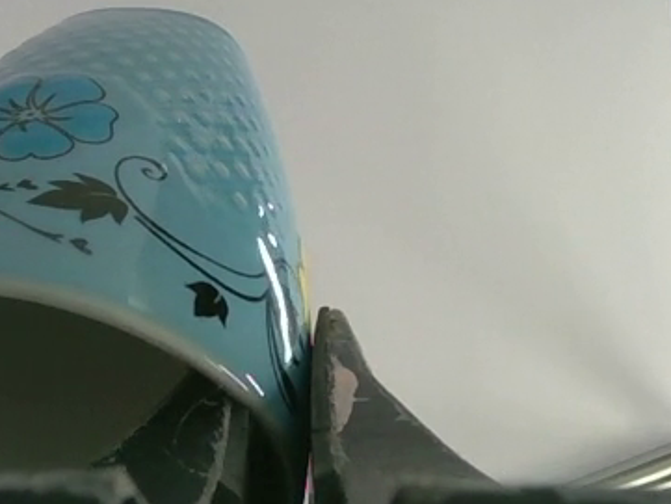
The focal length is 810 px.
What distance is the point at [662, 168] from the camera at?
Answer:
81.4 cm
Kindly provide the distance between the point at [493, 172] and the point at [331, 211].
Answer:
16.0 cm
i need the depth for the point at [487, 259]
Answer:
77.8 cm
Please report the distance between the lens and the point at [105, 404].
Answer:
16.5 cm
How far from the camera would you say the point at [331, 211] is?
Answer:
70.8 cm
